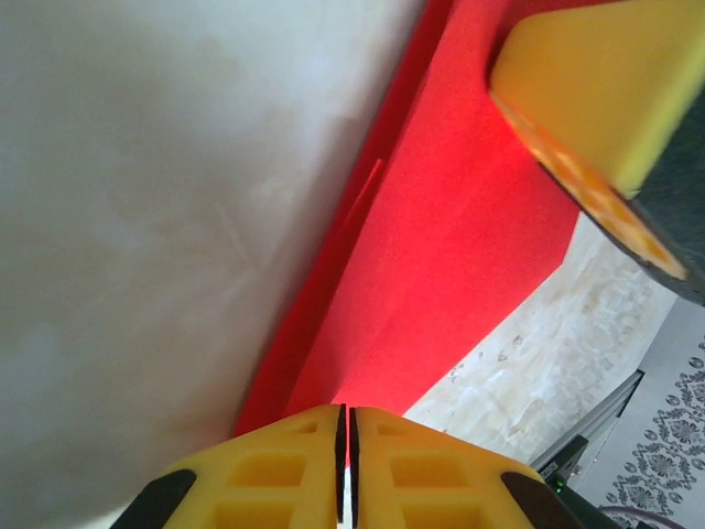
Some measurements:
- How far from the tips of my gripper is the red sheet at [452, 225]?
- The gap is 55 millimeters.
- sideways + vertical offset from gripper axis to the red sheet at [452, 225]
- It's 26 millimeters to the right and 33 millimeters up in the gripper's frame.
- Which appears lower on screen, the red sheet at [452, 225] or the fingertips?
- In the picture, the fingertips appear lower than the red sheet at [452, 225].
